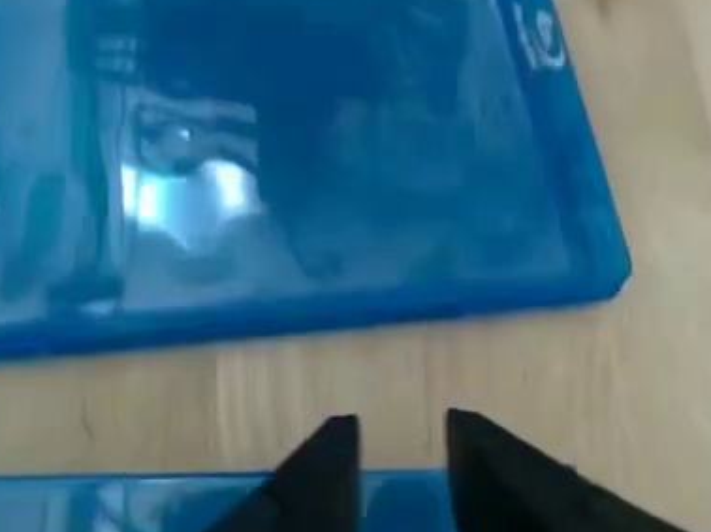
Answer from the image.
My hand camera: how far up or down to the blue case @ [158, 160] from my aim in cm?
4.3 cm up.

how far ahead of the gripper tips is the blue case @ [158, 160] along its axis
Report lengths in cm.
Close to 3.5 cm.

left or right of the gripper, the blue case @ [158, 160]?
Left, I think.

